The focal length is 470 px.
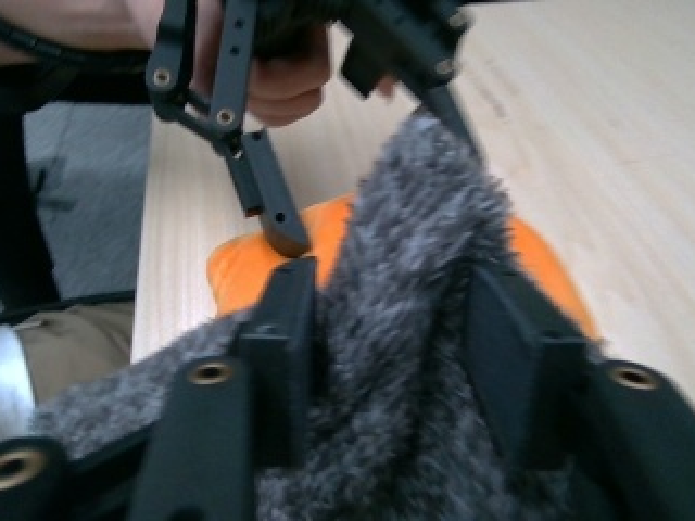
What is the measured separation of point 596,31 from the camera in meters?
0.460

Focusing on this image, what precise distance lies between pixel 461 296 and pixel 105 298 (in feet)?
1.401

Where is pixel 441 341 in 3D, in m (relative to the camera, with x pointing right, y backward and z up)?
(0.018, -0.090, -0.016)

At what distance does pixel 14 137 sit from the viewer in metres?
0.360

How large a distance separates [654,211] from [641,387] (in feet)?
0.930

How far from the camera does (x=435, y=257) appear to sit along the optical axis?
3.27 inches

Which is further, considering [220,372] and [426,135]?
[426,135]

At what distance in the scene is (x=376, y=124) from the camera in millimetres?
352

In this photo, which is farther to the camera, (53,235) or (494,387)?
(53,235)

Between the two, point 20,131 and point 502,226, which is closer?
point 502,226

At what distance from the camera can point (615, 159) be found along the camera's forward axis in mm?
330

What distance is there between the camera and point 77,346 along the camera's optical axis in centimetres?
31.2

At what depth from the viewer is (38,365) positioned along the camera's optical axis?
0.299 m

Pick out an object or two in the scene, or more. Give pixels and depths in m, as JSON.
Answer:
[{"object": "grey fuzzy cloth", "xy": [407, 359], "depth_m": 0.084}]

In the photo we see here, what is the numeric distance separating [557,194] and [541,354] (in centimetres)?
27.0

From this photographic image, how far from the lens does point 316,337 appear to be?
88 millimetres

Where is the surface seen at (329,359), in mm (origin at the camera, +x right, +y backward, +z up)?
(-3, -86, -18)

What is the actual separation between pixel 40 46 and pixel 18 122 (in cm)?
12.4
